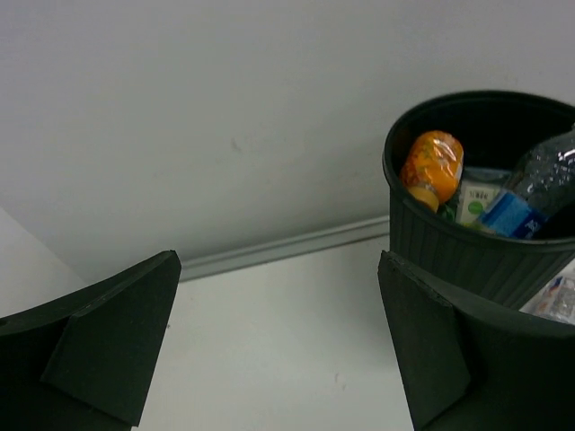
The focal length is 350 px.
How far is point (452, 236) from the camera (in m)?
0.319
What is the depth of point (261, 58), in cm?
45.3
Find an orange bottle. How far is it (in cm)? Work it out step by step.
Position in the image: (429, 174)
Edges: (409, 151), (457, 183)
Size in pixels = √((457 - 409)² + (183 - 151)²) = 58 px
Actual size ≈ 6.5 cm
Distance = focal length · actual size / size in pixels = 350 · 6.5 / 58 = 39.2 cm
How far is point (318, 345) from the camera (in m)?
0.525
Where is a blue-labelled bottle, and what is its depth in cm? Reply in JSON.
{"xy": [540, 188], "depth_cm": 36.4}
